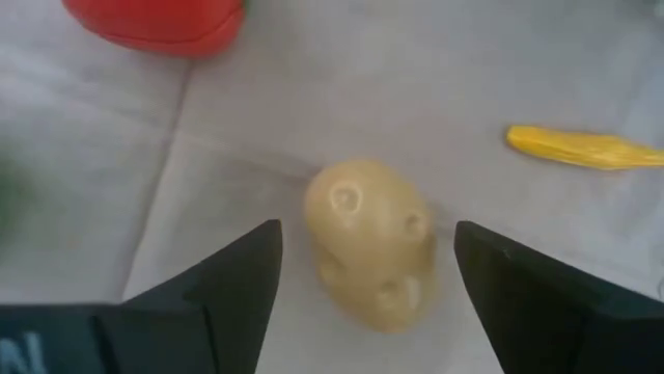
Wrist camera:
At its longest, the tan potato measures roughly 6.0 centimeters.
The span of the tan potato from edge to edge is 4.0 centimeters.
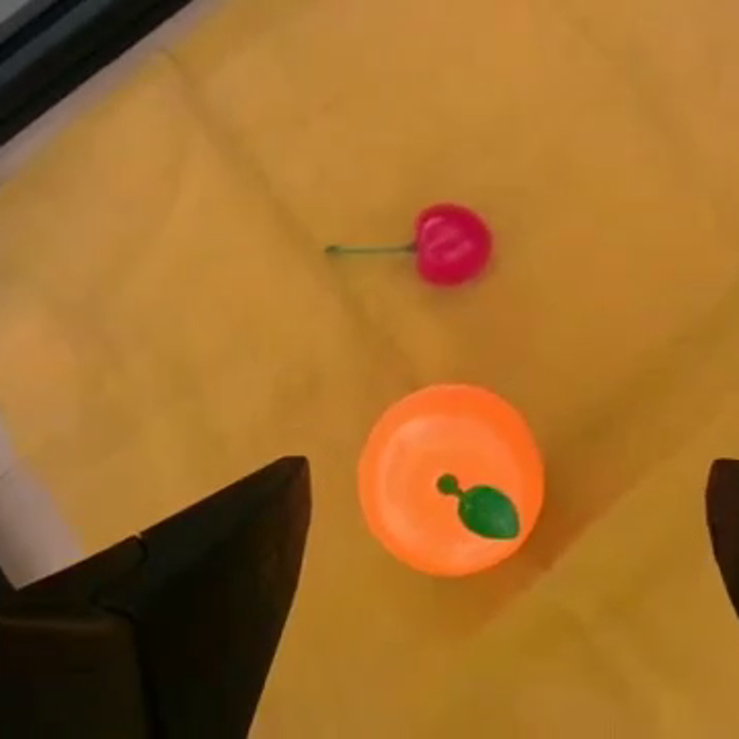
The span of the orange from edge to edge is 5.0 centimeters.
